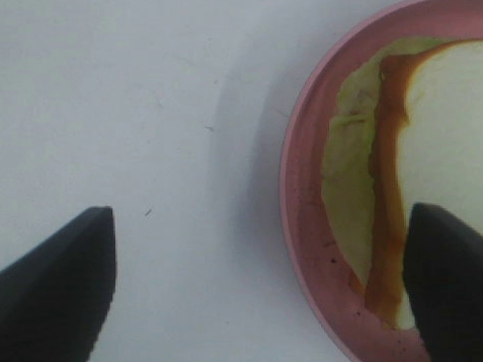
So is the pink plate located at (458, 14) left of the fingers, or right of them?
right
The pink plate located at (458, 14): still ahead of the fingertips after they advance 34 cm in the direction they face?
no
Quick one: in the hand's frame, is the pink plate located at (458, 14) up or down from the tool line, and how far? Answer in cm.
up by 2 cm
